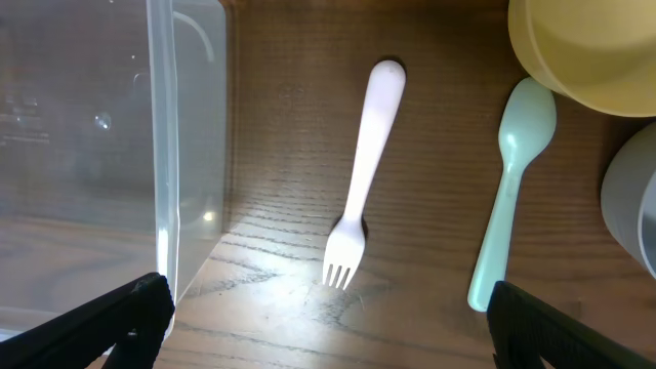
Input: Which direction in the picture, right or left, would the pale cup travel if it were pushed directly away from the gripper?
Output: right
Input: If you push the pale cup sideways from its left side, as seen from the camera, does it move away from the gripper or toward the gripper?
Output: away from the gripper
